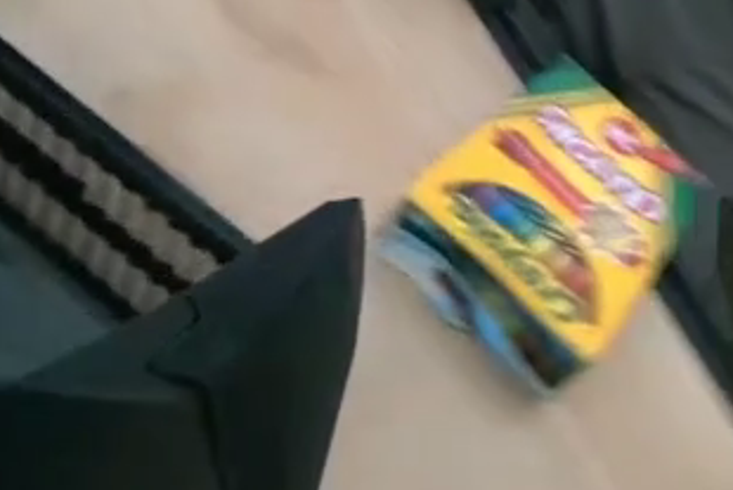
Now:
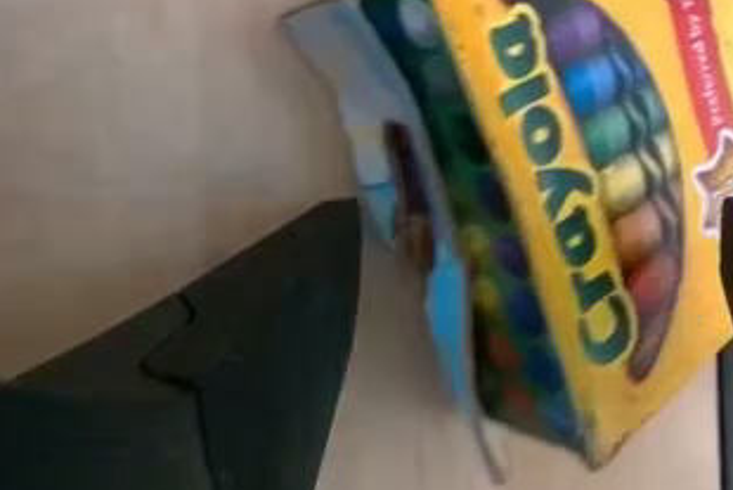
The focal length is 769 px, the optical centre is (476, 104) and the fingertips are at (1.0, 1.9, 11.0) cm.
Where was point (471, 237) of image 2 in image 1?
[487, 297]
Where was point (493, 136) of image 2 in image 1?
[471, 248]
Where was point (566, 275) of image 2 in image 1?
[530, 290]
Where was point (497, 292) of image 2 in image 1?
[512, 318]
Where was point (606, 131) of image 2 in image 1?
[521, 228]
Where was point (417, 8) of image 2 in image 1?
[418, 216]
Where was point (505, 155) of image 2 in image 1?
[480, 253]
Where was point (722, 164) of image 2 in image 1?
[590, 221]
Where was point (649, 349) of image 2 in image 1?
[593, 308]
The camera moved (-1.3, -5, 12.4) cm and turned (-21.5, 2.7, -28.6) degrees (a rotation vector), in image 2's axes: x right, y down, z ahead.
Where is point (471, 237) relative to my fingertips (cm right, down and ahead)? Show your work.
In image 1: (487, 297)
Lens distortion: small
Without the rotation = (487, 297) rotated by (21.5, -2.7, 28.6) degrees = (430, -11)
Parallax in y = -11 - 237 = -248 px
Pixels from centre = -11 - 104 = -115 px
Depth = (focal length * move down - pixels from centre * move ahead) / parallax = (769 * (-5) - (-115) * 12.4) / (-248) = (-3845 - (-1426)) / (-248) = -2419 / (-248) = 9.8 cm
Right of the camera = (x - centre x) * depth / focal length = (471 - 476) * 9.8 / 769 = -0.1 cm
Down from the camera = (y - centre y) * depth / focal length = (237 - 104) * 9.8 / 769 = 1.7 cm
Offset = (right, down, depth) - fingertips = (-0.1, 1.7, 9.8) - (1.0, 1.9, 11.0) = (-1.1, -0.2, -1.2) cm
Between the fingers? yes
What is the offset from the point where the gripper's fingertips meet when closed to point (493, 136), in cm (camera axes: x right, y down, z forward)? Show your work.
In image 1: (471, 248)
Lens distortion: small
Without the rotation = (471, 248) rotated by (21.5, -2.7, 28.6) degrees = (439, -61)
Parallax in y = -61 - 136 = -197 px
Pixels from centre = -61 - 104 = -165 px
Depth = (focal length * move down - pixels from centre * move ahead) / parallax = (769 * (-5) - (-165) * 12.4) / (-197) = (-3845 - (-2046)) / (-197) = -1799 / (-197) = 9.1 cm
Right of the camera = (x - centre x) * depth / focal length = (493 - 476) * 9.1 / 769 = 0.2 cm
Down from the camera = (y - centre y) * depth / focal length = (136 - 104) * 9.1 / 769 = 0.4 cm
Offset = (right, down, depth) - fingertips = (0.2, 0.4, 9.1) - (1.0, 1.9, 11.0) = (-0.8, -1.5, -1.9) cm
Between the fingers? no
